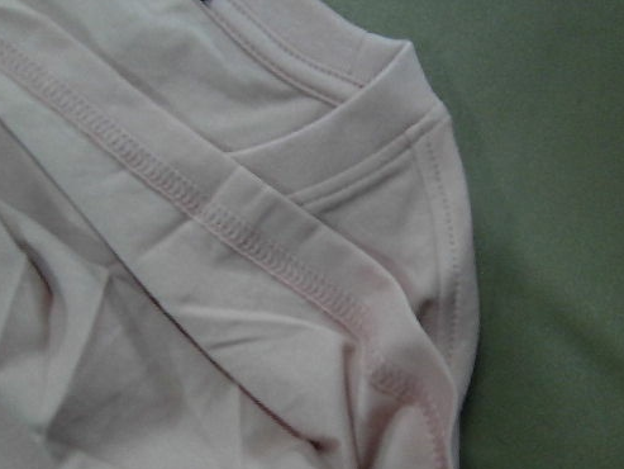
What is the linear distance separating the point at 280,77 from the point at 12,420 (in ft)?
0.404

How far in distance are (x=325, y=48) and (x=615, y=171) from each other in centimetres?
8.7

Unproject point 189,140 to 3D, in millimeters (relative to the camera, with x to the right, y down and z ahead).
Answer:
(-35, -27, 167)

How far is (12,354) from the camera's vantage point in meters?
0.164

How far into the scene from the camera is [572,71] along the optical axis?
0.535ft

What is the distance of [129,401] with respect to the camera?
0.528ft

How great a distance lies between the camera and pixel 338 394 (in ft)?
0.518

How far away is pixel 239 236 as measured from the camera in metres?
0.163

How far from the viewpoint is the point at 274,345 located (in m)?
0.160

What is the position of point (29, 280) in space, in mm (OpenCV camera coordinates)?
(-80, 13, 166)

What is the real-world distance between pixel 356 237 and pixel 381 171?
2.0 centimetres

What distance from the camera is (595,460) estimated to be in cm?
15.4

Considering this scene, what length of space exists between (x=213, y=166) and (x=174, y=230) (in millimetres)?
21

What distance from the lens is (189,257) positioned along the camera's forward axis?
0.536 feet

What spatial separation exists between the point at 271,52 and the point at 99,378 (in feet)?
0.340

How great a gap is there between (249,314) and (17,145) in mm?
84

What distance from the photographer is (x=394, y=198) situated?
0.162 metres

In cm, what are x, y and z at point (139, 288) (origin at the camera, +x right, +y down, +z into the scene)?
(-4.8, 1.5, 16.5)
